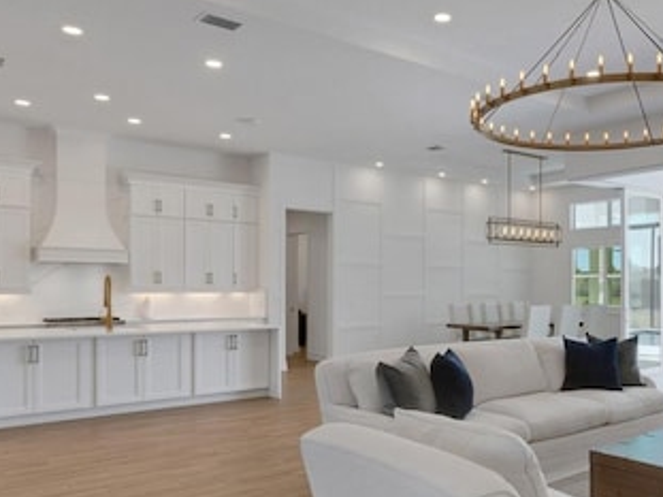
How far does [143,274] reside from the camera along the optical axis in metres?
9.29

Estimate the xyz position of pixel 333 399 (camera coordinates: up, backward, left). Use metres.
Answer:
(-0.97, -4.22, -0.03)

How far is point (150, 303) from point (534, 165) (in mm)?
6353

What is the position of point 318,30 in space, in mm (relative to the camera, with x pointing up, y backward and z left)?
(1616, -5089, 57)

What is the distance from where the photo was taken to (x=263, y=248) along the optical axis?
32.8ft

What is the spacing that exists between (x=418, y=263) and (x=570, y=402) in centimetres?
715

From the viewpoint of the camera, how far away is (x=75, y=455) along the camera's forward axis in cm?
545

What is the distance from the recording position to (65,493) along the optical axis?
4.47m

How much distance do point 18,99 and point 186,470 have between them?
186 inches

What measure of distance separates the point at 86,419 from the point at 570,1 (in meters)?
5.77

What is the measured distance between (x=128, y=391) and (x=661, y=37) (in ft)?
19.8

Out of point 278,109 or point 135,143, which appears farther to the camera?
point 135,143

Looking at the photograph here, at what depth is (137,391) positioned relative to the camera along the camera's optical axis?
7.09 metres

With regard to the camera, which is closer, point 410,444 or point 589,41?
point 410,444

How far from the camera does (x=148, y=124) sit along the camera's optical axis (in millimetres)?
8569

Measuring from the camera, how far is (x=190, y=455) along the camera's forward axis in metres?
5.30

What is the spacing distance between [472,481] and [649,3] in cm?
429

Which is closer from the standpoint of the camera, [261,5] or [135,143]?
[261,5]

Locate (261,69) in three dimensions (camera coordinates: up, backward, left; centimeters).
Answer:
(158, -613, 57)

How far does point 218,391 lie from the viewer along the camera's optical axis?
24.9ft

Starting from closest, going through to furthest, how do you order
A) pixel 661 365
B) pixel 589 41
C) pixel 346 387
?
pixel 346 387
pixel 589 41
pixel 661 365

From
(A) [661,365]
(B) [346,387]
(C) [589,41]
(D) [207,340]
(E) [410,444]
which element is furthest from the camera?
(A) [661,365]

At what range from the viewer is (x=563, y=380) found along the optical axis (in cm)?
486
